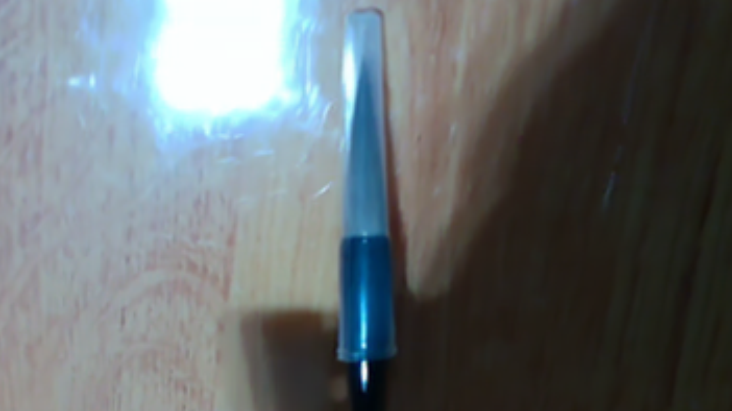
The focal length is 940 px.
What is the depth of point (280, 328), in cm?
22.4
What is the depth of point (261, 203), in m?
0.21
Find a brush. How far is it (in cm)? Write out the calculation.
Position in the image: (366, 299)
Edges: (338, 300), (393, 300)
Size in pixels = 393 - 338 = 55 px
Actual size ≈ 1.1 cm
Depth = focal length * actual size / size in pixels = 940 * 1.1 / 55 = 18.8 cm
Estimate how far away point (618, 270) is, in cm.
20.9
